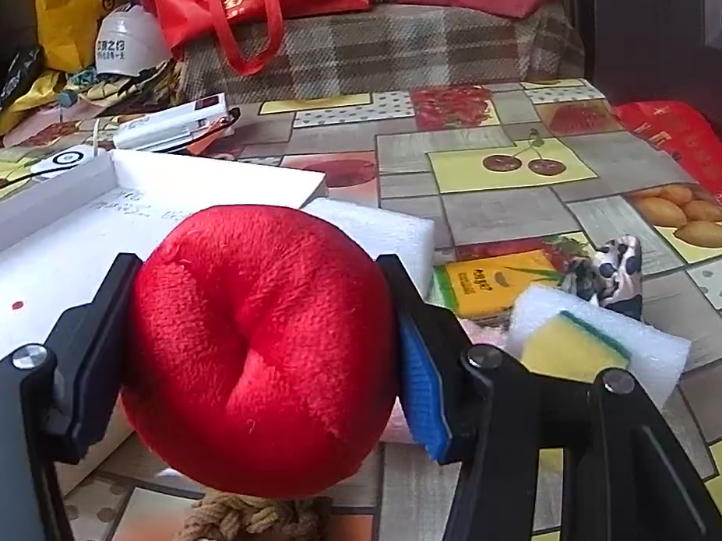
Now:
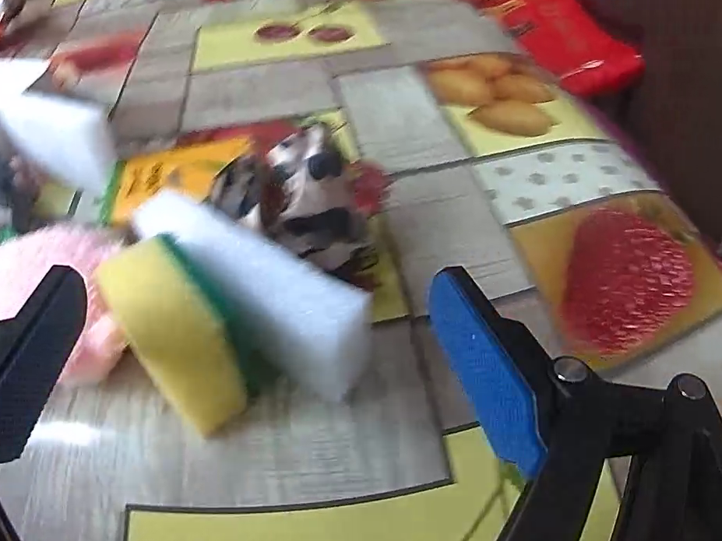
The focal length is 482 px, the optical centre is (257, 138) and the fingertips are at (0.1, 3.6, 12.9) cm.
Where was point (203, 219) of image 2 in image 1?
[577, 303]
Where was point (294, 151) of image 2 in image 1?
[614, 254]
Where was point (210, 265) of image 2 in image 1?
[601, 330]
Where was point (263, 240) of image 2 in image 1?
[616, 314]
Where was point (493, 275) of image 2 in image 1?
[716, 343]
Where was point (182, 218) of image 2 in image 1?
[561, 303]
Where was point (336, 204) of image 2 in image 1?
[637, 292]
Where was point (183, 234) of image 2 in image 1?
[575, 312]
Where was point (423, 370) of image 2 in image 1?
[688, 406]
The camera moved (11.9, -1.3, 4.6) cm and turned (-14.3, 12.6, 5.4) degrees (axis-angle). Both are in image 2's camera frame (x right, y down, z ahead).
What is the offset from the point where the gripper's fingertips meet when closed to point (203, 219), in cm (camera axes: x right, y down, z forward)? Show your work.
In image 1: (577, 303)
Lens distortion: too large to triangulate
Estimated depth ≈ 15.5 cm
Right of the camera = (x − centre x) × depth / focal length = (203 − 257) × 15.5 / 482 = -1.7 cm
Down from the camera = (y − centre y) × depth / focal length = (219 − 138) × 15.5 / 482 = 2.6 cm
From the fingertips = (right, down, depth) − fingertips = (-1.7, 2.6, 15.5) − (0.1, 3.6, 12.9) = (-1.8, -1.0, 2.6) cm
Between the fingers? no
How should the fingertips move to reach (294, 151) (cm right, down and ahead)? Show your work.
In image 1: (614, 254)
Lens distortion: too large to triangulate
Estimated depth ≈ 17.8 cm
Right of the camera = (x − centre x) × depth / focal length = (294 − 257) × 17.8 / 482 = 1.4 cm
Down from the camera = (y − centre y) × depth / focal length = (151 − 138) × 17.8 / 482 = 0.5 cm
From the fingertips = (right, down, depth) − fingertips = (1.4, 0.5, 17.8) − (0.1, 3.6, 12.9) = (1.3, -3.1, 4.9) cm
Between the fingers? no
